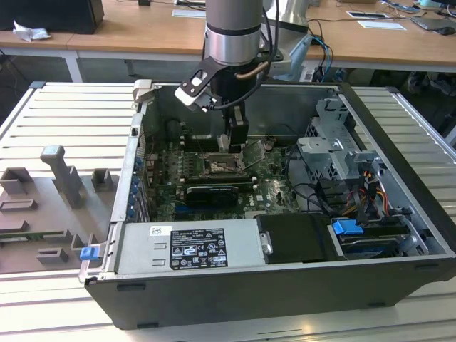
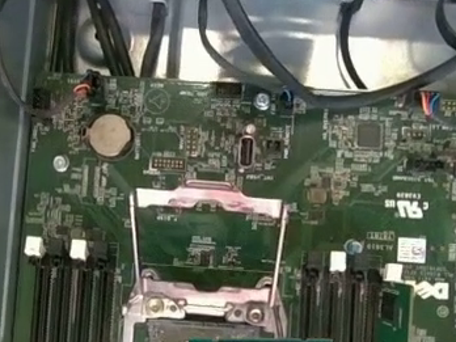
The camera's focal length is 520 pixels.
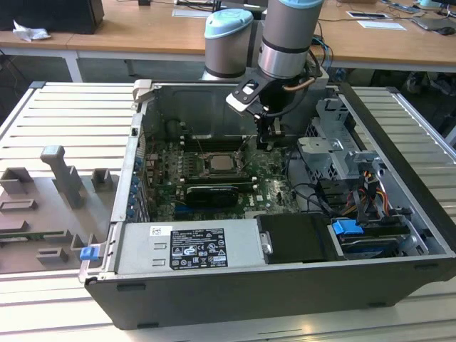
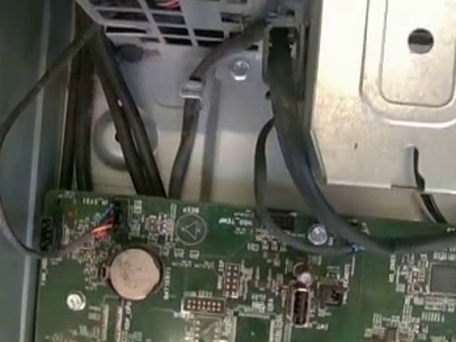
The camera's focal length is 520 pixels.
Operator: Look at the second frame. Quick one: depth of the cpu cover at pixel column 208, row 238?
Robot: 24.4 cm
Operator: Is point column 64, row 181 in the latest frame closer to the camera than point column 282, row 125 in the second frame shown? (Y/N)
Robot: Y
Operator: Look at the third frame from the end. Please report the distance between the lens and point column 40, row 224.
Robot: 24.6 cm
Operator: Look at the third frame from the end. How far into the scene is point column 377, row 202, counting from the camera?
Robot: 24.4 cm
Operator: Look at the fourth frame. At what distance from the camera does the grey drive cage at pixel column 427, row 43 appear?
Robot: 12.6 cm
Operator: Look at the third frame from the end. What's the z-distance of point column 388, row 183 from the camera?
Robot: 24.5 cm
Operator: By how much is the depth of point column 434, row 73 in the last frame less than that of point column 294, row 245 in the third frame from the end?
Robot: 11.7 cm
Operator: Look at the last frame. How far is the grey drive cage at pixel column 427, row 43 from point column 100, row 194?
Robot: 13.5 cm
